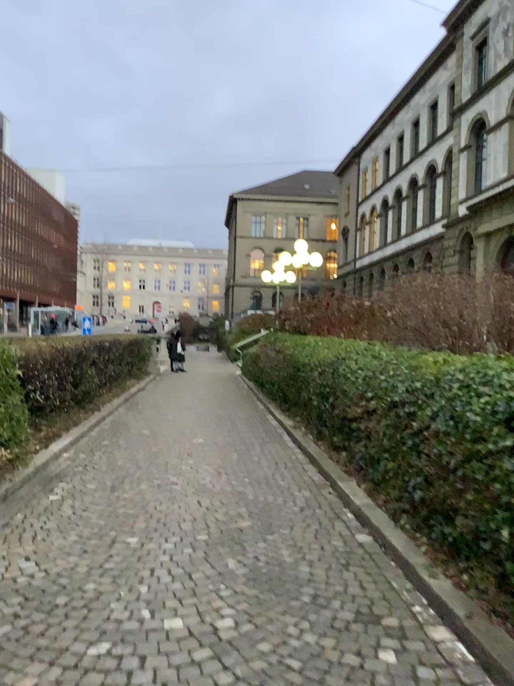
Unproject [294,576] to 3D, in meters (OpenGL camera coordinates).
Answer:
(0.23, -1.43, -3.36)

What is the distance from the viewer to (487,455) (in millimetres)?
3268

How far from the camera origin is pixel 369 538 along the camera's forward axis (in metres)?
4.00

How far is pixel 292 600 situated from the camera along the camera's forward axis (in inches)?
120

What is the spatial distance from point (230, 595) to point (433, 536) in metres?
1.36

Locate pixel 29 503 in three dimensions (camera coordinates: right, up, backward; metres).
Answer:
(-1.89, -1.40, -4.73)

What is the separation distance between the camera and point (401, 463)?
4367mm

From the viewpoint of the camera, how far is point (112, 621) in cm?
281

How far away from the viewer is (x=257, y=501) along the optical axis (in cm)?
480

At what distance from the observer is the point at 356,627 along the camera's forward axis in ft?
9.20

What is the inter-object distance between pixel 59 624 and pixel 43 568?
741mm

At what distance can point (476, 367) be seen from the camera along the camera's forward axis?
4.21m

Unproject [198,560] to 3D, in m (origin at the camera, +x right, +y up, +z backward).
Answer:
(-0.36, -1.41, -3.56)

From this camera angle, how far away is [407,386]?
4.64 meters

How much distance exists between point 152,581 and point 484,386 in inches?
95.3
